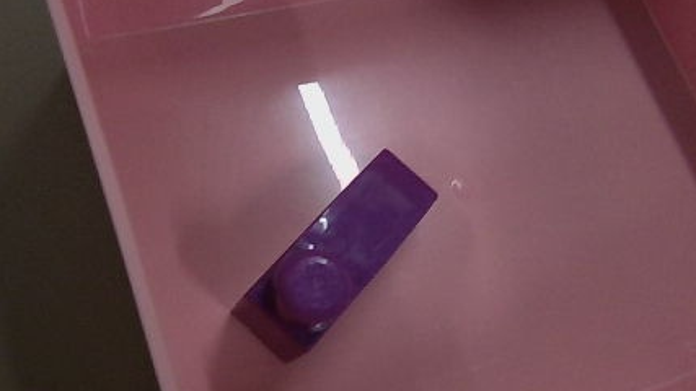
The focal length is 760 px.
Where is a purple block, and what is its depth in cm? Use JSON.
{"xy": [308, 287], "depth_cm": 27.0}
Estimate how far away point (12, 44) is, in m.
0.33
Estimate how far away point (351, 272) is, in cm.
28.5
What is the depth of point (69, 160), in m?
0.32
